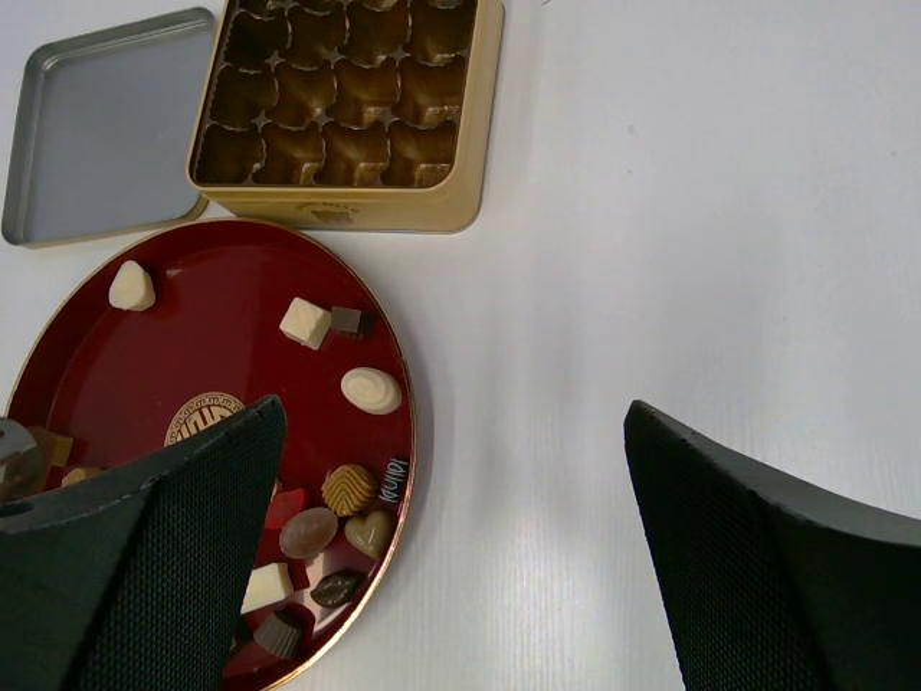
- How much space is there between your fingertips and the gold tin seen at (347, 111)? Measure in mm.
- approx. 294 mm
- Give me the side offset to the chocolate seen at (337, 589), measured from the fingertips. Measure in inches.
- 2.7 in left
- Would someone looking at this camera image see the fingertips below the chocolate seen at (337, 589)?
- no
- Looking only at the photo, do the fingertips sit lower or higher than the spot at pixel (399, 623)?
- higher
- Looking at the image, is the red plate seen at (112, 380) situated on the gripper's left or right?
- left
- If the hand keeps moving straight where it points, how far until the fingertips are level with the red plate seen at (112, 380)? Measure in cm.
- approx. 15.4 cm
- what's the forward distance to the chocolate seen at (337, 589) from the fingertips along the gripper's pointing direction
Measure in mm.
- approx. 16 mm
